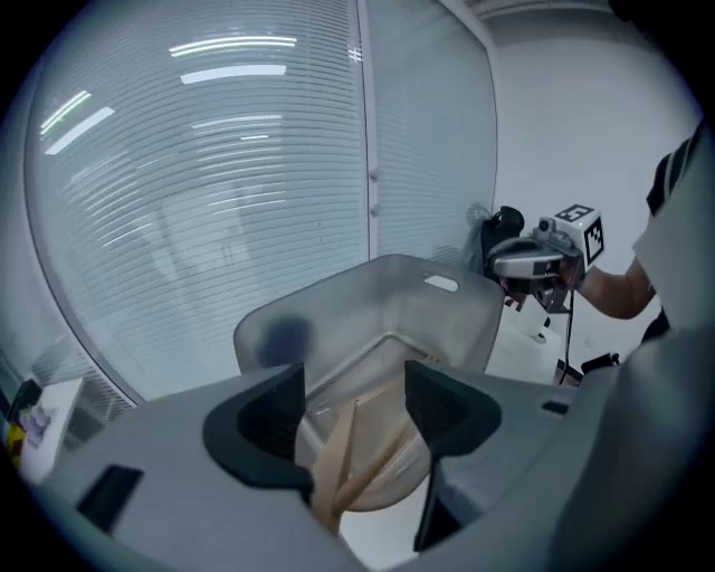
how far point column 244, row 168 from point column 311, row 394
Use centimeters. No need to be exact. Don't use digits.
Fifty-six centimetres
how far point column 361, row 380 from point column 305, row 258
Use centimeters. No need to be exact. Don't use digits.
Thirty-seven centimetres
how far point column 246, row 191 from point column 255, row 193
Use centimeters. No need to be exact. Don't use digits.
Two centimetres
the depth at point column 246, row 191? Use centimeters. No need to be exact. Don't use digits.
Thirty-four centimetres
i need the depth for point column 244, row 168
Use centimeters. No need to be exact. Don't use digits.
Thirty-one centimetres
